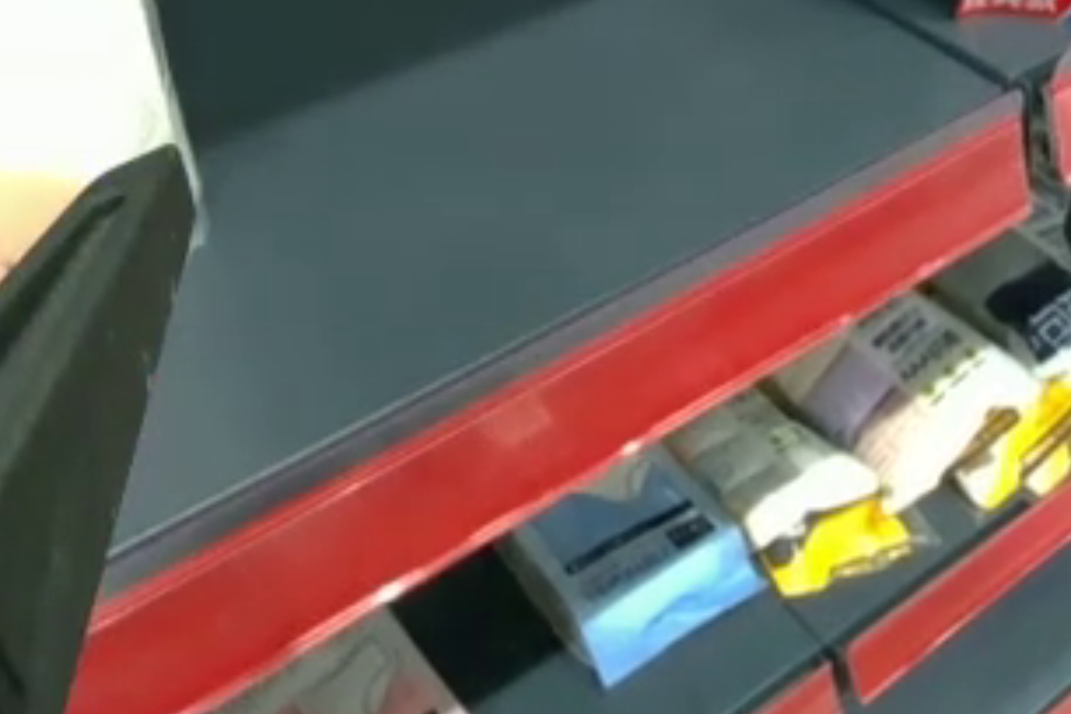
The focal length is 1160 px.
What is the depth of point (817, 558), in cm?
73.7
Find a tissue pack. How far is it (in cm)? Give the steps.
Position in the image: (635, 565)
Opposite edges: (547, 617), (718, 508)
Size in pixels = sqrt((718 - 547)**2 + (617 - 508)**2) = 203 px
True size ~ 12.5 cm
Distance = focal length * true size / size in pixels = 1160 * 12.5 / 203 = 71.4 cm
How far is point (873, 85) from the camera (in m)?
0.42
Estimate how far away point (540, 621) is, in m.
0.71
